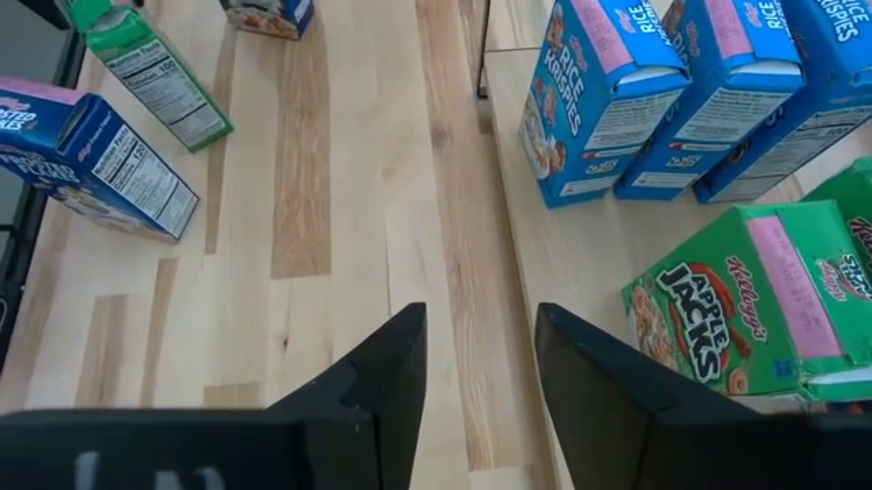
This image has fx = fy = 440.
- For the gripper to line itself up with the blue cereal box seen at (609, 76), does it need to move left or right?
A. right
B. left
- A.
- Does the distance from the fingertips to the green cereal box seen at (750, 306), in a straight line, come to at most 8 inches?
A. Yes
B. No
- A.
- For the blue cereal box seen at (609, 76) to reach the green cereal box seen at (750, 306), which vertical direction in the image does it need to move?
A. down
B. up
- A.
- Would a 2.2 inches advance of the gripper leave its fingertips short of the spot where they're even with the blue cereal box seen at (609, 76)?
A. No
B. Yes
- B.
